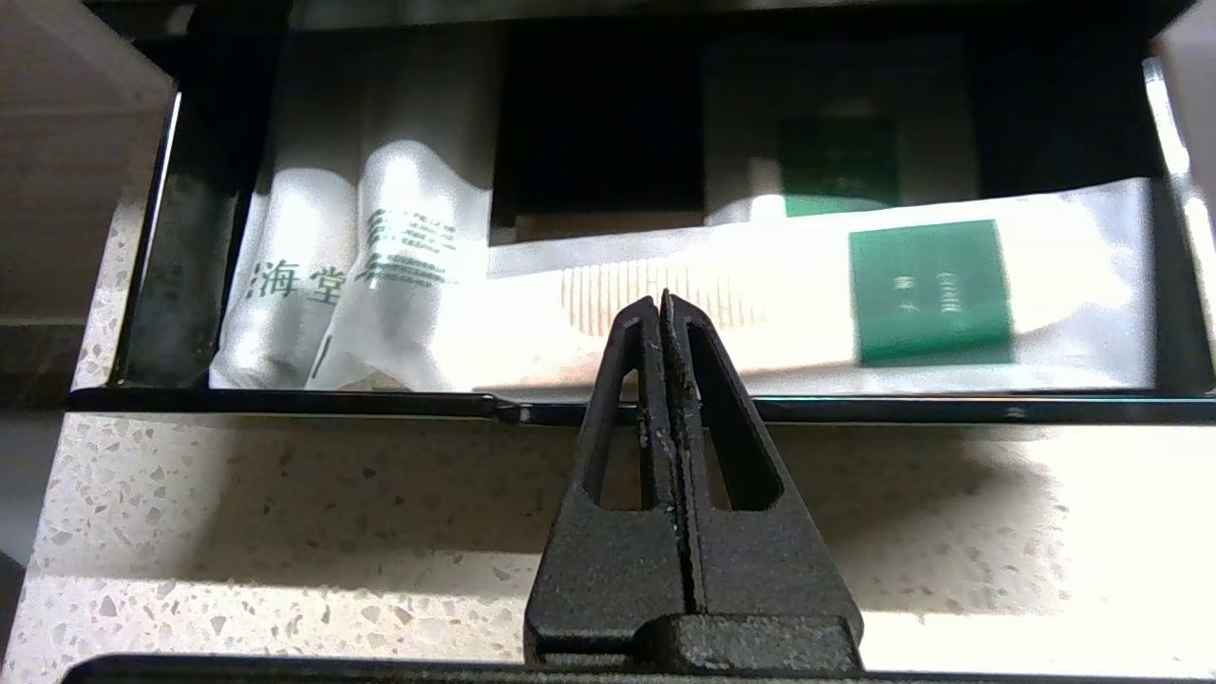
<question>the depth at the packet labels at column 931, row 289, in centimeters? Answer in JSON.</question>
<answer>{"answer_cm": 12.0}</answer>
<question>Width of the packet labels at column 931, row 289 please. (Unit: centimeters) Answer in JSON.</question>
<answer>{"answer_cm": 2.8}</answer>
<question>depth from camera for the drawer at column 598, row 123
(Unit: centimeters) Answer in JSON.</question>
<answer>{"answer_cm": 16.0}</answer>
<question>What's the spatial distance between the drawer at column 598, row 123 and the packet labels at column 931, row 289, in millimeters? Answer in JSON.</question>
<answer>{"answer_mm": 90}</answer>
